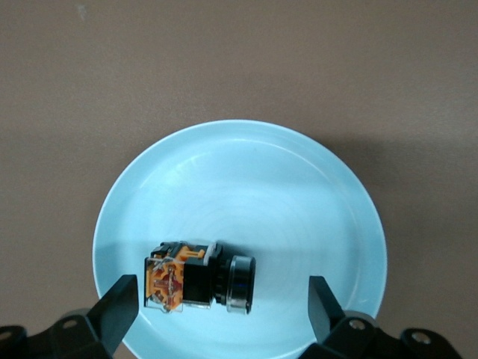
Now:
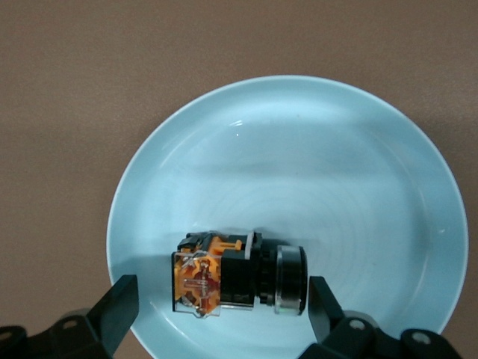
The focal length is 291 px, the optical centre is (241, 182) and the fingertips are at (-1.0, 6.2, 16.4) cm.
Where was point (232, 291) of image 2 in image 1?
[192, 291]
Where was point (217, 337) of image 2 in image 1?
[181, 331]
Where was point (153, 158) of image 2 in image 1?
[135, 179]
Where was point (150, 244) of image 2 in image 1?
[130, 250]
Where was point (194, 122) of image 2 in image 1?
[170, 152]
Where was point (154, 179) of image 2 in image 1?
[136, 196]
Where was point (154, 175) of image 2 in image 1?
[135, 193]
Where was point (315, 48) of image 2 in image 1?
[270, 96]
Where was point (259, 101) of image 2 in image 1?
[223, 137]
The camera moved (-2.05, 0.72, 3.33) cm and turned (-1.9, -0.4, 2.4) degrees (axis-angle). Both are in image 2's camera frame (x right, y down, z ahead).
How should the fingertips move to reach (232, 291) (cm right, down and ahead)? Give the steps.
In image 1: (192, 291)
Lens distortion: small
With the camera's turn undone = (192, 291) rotated by (1.9, 0.4, -2.4) degrees = (199, 282)
Parallax in x = 199 - 232 = -33 px
Pixels from centre = 199 - 241 = -42 px
Depth = (focal length · move right - pixels from centre · move ahead) / parallax = (291 · (-2.05) - (-42) · 3.33) / (-33) = (-596.55 - (-139.86)) / (-33) = -456.69 / (-33) = 13.8 cm
Right of the camera = (x - centre x) · depth / focal length = (232 - 241) · 13.8 / 291 = -0.4 cm
Down from the camera = (y - centre y) · depth / focal length = (291 - 182) · 13.8 / 291 = 5.2 cm
Offset = (right, down, depth) - fingertips = (-0.4, 5.2, 13.8) - (-1.0, 6.2, 16.4) = (0.6, -1.0, -2.6) cm
Would closing now pinch that exact spot? maybe
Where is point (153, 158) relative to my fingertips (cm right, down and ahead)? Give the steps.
In image 1: (135, 179)
Lens distortion: small, but the point shifts too little to triangulate reliably
Depth ≈ 15.0 cm
Right of the camera = (x - centre x) · depth / focal length = (153 - 241) · 15.0 / 291 = -4.5 cm
Down from the camera = (y - centre y) · depth / focal length = (158 - 182) · 15.0 / 291 = -1.2 cm
Offset = (right, down, depth) - fingertips = (-4.5, -1.2, 15.0) - (-1.0, 6.2, 16.4) = (-3.5, -7.4, -1.4) cm
Would closing now pinch that exact spot? no
